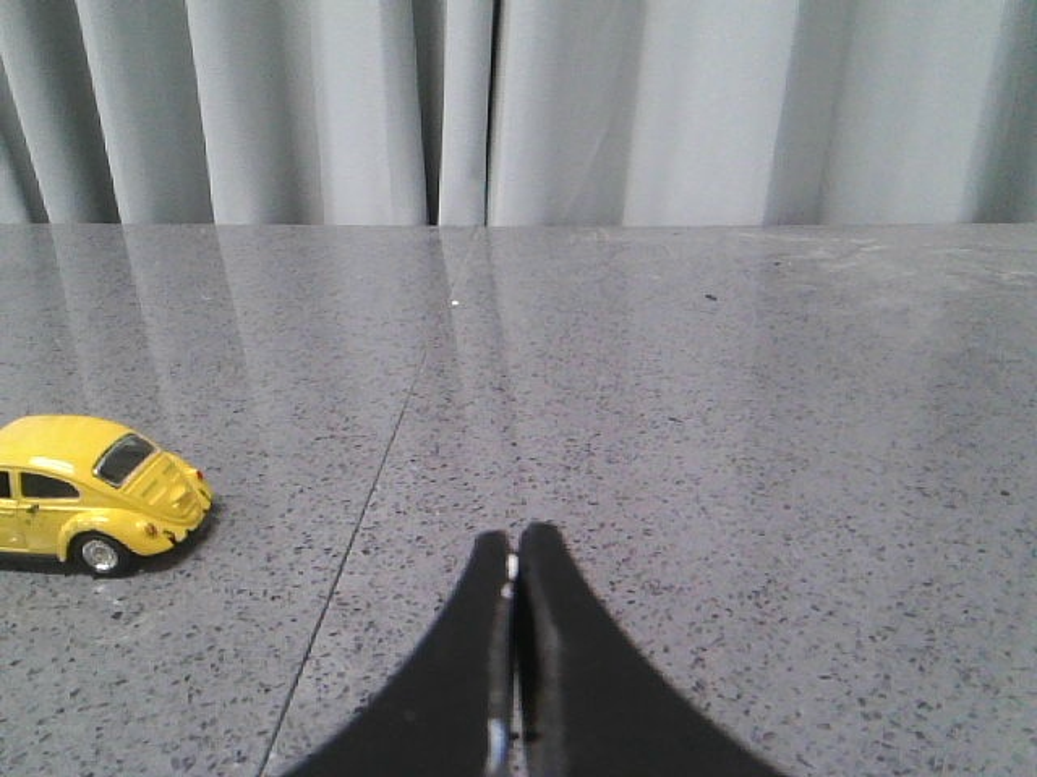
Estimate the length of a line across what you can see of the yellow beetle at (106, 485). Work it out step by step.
Physical size ≈ 5.3 cm
Endpoints: (106, 420), (106, 575)
Apparent size = 575 - 420 = 155 px
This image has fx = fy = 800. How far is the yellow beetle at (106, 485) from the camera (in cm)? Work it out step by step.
Depth = focal length · physical size / apparent size = 800 · 5.3 / 155 = 27.4 cm
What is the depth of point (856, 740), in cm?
20.0
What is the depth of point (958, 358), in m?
0.413
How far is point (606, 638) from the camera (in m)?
0.082
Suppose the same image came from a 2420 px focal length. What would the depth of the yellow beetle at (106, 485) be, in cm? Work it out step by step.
Depth = focal length · physical size / apparent size = 2420 · 5.3 / 155 = 82.7 cm
